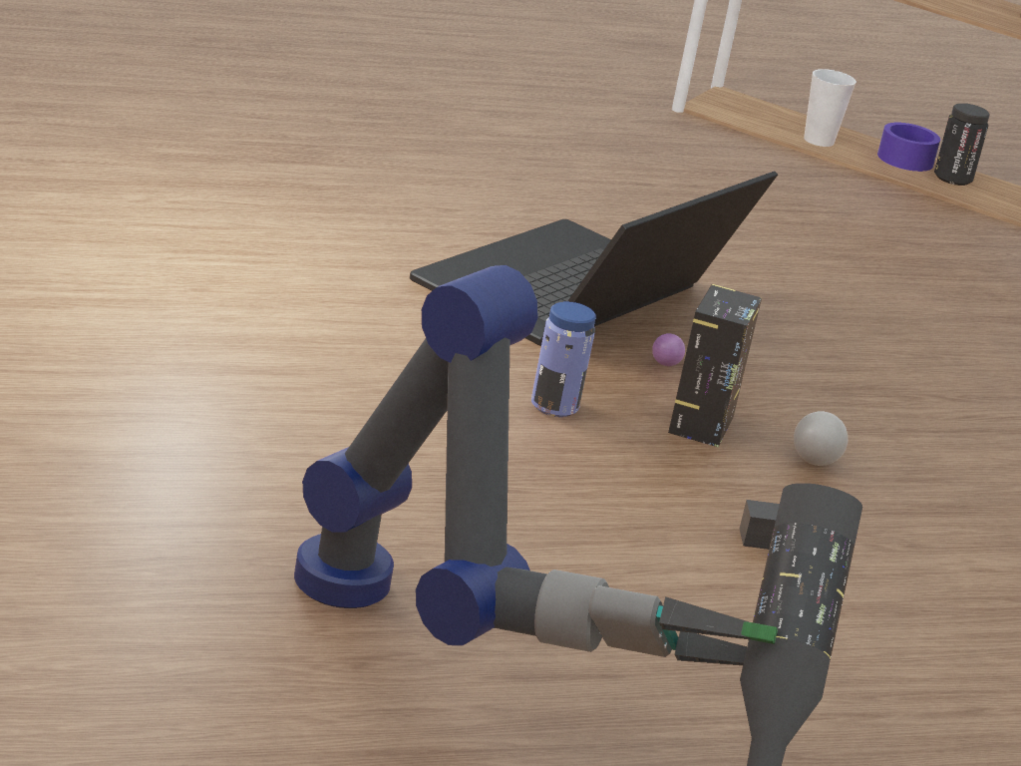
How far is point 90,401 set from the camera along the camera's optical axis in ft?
8.92

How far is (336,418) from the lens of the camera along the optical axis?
278.2 cm

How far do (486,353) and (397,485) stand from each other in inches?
9.74

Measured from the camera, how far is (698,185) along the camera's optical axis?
3665 millimetres

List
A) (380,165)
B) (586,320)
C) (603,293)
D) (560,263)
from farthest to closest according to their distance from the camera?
(380,165), (560,263), (603,293), (586,320)

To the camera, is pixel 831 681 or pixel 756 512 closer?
pixel 831 681

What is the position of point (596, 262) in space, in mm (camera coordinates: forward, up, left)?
(2954, 152, -109)

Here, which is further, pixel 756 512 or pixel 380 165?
pixel 380 165

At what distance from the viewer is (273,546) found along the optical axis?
8.214 ft

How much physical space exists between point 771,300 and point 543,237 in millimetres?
336

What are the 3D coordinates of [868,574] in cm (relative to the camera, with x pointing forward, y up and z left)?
(266.3, -21.9, -40.8)

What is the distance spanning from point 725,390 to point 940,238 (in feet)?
3.00

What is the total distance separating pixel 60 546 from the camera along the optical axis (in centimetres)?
243.3

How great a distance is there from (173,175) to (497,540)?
1322 mm

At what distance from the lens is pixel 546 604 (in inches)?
85.02

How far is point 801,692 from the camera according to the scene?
6.839ft

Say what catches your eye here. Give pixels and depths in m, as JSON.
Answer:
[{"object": "ball", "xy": [668, 349], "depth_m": 3.035}, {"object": "box", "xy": [714, 365], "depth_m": 2.838}]

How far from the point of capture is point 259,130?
356.0 cm
